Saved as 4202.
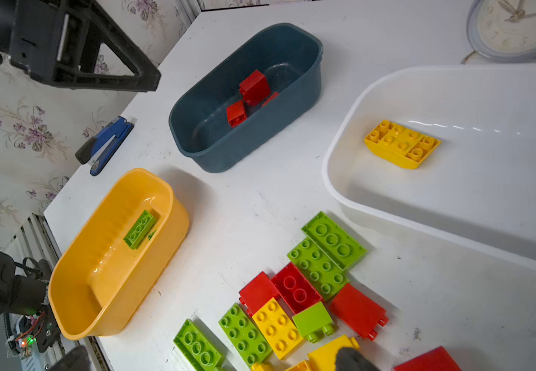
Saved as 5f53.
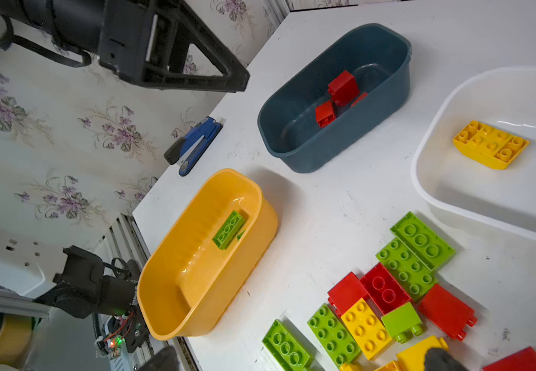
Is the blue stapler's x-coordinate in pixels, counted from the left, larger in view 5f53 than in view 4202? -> yes
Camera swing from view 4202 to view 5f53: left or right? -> left
